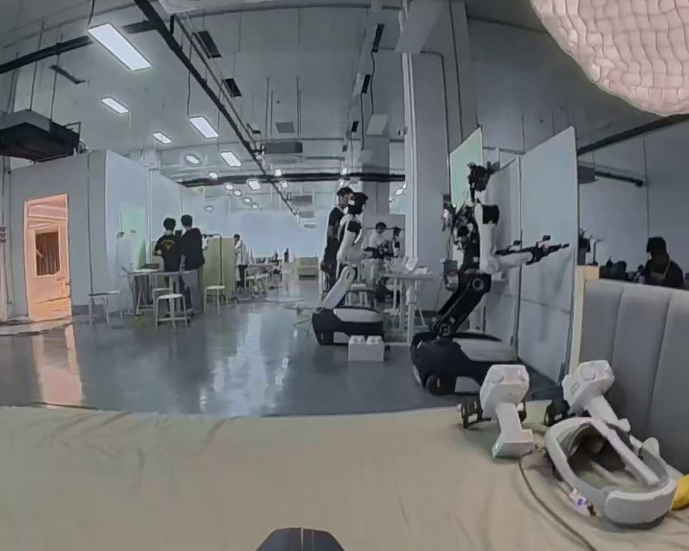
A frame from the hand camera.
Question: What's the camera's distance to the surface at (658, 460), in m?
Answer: 0.580 m.

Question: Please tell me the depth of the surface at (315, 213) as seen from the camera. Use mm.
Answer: 7278 mm.

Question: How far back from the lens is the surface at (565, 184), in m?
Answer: 2.551 m.

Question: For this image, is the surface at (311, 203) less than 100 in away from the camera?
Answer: No.

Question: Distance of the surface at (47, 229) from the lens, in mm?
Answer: 6317 mm.

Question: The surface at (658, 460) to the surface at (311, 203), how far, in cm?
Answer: 697.2 cm.

